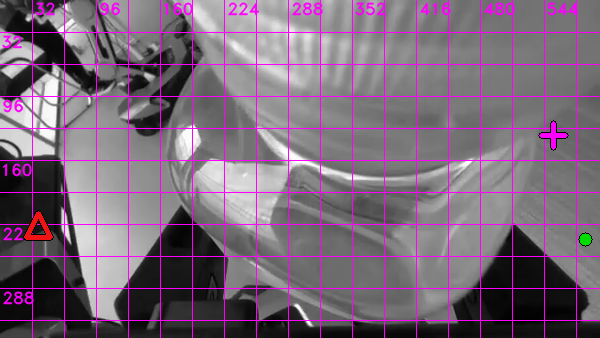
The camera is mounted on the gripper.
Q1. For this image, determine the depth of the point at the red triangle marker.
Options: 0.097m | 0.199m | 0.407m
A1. 0.407m

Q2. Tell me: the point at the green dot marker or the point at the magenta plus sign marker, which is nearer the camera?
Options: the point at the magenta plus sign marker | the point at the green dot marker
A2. the point at the green dot marker

